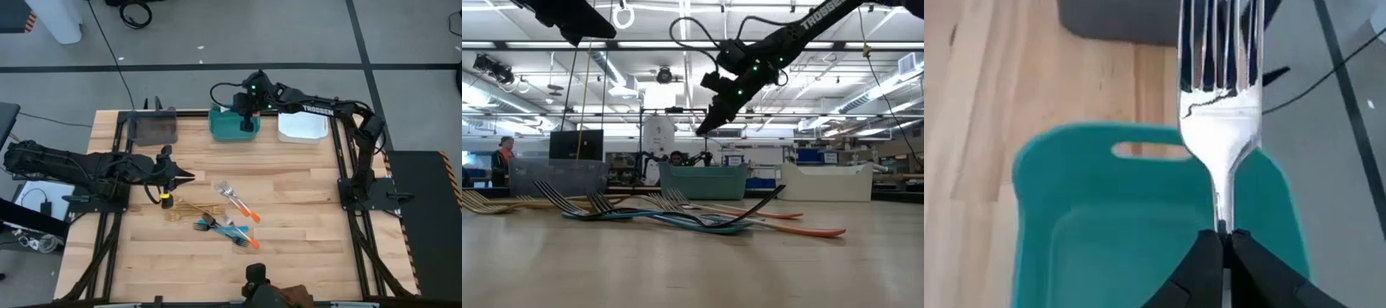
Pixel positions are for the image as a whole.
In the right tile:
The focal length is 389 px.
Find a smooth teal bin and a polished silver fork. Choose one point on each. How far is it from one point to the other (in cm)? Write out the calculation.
Smooth teal bin: pixel (1052, 260), depth ≈ 23.1 cm
Polished silver fork: pixel (1219, 46), depth ≈ 11.4 cm
Offset across the image ≈ 12.7 cm
Depth offset = 23.1 - 11.4 = 11.7 cm
Distance = √(offset across the image² + depth offset²) = √(12.7² + 11.7²) = 17.3 cm
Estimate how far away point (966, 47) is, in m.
0.282
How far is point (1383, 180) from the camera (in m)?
1.490
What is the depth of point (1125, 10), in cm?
29.9
